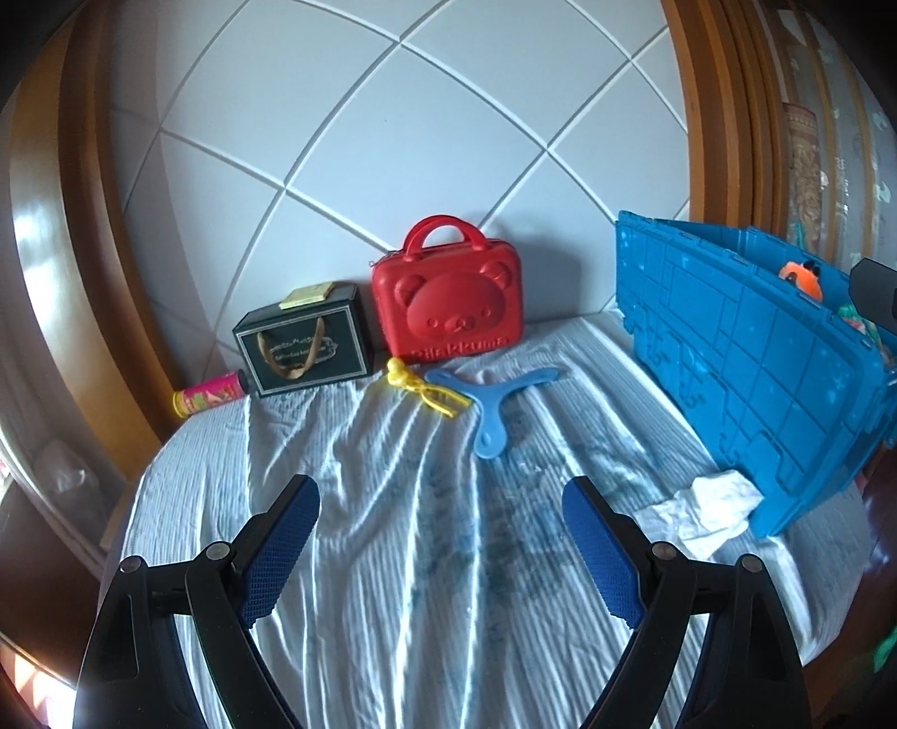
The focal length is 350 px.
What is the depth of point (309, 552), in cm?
38.4
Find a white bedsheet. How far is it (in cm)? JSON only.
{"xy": [440, 598], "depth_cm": 32.3}
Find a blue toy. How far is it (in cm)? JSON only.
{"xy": [490, 441], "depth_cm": 50.3}
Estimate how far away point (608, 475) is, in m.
0.424
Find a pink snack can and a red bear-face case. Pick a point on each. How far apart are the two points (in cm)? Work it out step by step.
Pink snack can: pixel (219, 391), depth: about 68.2 cm
Red bear-face case: pixel (453, 299), depth: about 61.5 cm
Difference in the image plane: about 56.2 cm
Depth difference = 68.2 - 61.5 = 6.7 cm
Distance = sqrt(difference in the image plane^2 + depth difference^2) = sqrt(56.2^2 + 6.7^2) = 56.6 cm
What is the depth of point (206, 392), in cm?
67.4
